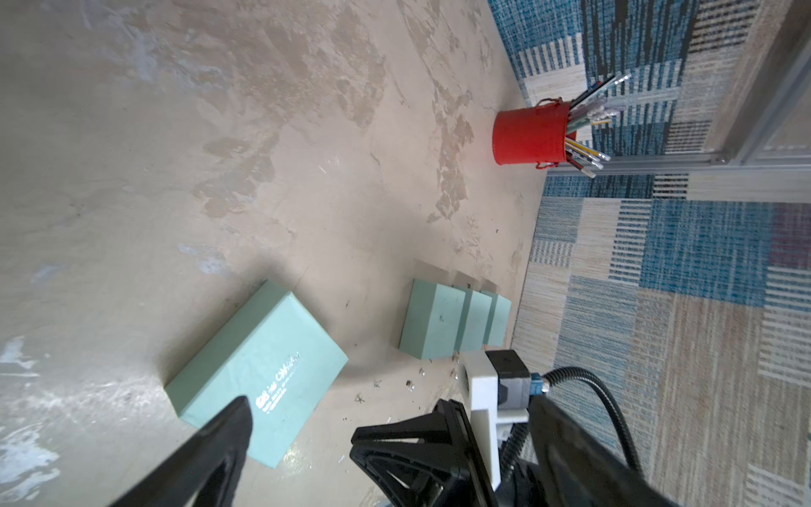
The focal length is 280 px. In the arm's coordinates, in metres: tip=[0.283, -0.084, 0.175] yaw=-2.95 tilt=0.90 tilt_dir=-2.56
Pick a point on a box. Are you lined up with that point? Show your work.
Box: at (271, 358)
Going straight down, the gripper lands at: (218, 297)
Gap right in the image ≈ 0.017 m
Gap up in the image ≈ -0.037 m
Image right, in the arm's axes = (cos(yaw), sin(yaw)) = (cos(-2.95), sin(-2.95)) = (-0.982, -0.190)
Image up, in the arm's axes = (-sin(yaw), cos(yaw)) = (0.190, -0.982)
Move = gap right × image right + gap up × image up = 0.017 × (-0.982, -0.190) + (-0.037) × (0.190, -0.982) = (-0.024, 0.033) m
New position = tip + move = (0.283, -0.084) + (-0.024, 0.033) = (0.259, -0.051) m
Distance to move = √((-0.024)² + 0.033²) = 0.041 m
Lined up (within 0.02 m)? 0.041 ≥ 0.02, so no
